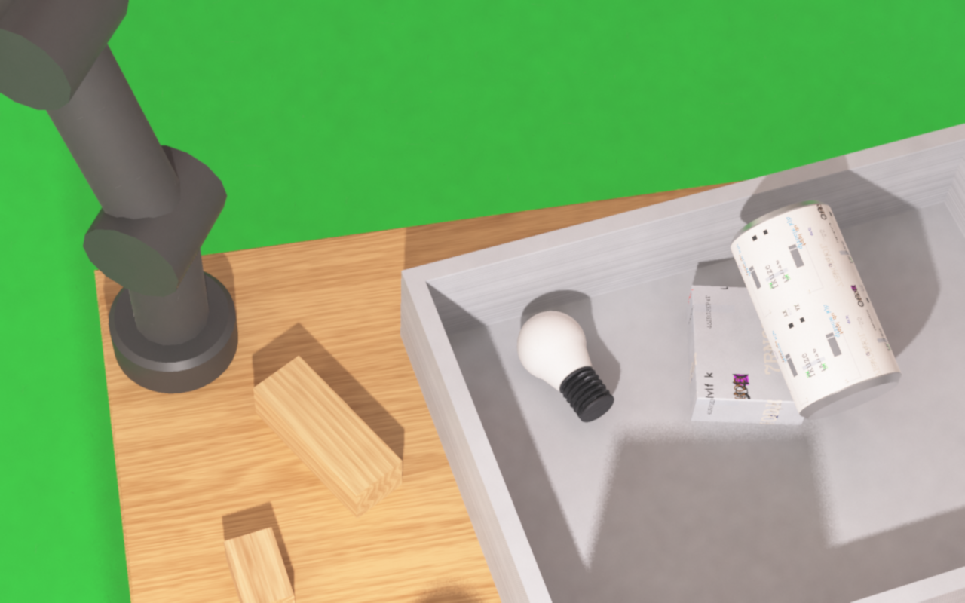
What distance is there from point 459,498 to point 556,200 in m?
1.21

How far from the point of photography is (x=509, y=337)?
1246 mm

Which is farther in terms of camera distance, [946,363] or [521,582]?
[946,363]

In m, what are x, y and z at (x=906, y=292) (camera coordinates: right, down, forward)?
(0.282, -0.006, 1.279)

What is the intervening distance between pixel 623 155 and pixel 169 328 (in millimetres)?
1293

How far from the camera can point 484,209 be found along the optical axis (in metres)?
2.35

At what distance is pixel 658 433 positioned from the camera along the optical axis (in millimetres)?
1212

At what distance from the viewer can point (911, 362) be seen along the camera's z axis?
4.097 feet

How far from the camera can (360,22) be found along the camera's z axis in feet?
8.21

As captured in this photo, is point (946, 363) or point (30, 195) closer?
point (946, 363)

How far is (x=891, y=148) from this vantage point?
1253 millimetres

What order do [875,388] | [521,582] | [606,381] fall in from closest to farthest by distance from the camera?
[521,582], [875,388], [606,381]

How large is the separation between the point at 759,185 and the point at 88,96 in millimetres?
444

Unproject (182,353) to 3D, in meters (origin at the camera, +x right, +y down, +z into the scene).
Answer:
(-0.186, 0.032, 1.191)

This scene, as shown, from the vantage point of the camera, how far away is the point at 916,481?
3.940 feet

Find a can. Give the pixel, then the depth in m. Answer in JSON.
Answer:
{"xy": [815, 310], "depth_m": 1.150}

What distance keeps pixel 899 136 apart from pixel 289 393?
1437mm

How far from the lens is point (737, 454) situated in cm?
120.6

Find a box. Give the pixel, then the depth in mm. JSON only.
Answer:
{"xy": [733, 361], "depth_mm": 1209}
